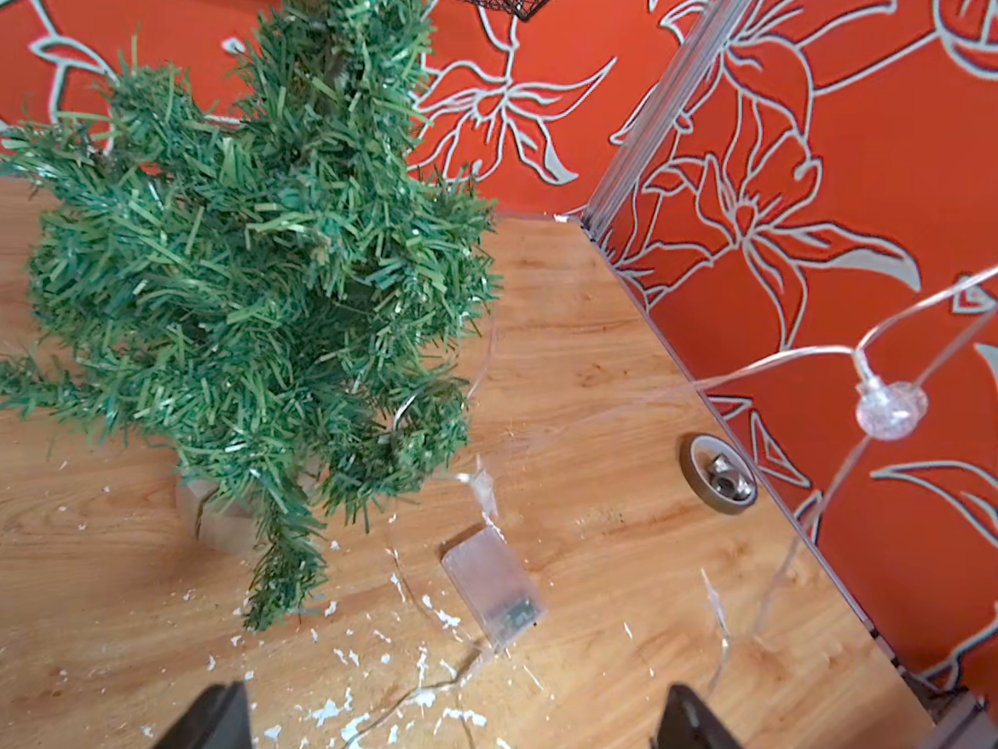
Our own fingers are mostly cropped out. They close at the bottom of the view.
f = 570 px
How should I move, left or right, to get my gripper in line with the tree?
Left.
How much further along its pointing direction must the tool tip go to reach the level of the tree? Roughly is fine.
15 cm.
